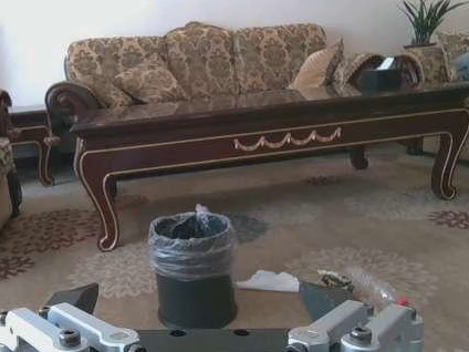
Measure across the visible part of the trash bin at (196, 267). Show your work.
True size ≈ 20.0 cm
Edge pixels: (153, 267), (230, 267)
Apparent size = 230 − 153 = 77 px
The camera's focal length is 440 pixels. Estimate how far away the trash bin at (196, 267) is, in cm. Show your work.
Distance from the camera = focal length × true size / apparent size = 440 × 20.0 / 77 = 114.3 cm
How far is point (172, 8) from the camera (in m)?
3.515
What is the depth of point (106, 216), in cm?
169.4
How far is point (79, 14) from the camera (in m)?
3.417
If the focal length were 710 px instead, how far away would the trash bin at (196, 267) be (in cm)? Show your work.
Distance from the camera = focal length × true size / apparent size = 710 × 20.0 / 77 = 184.4 cm
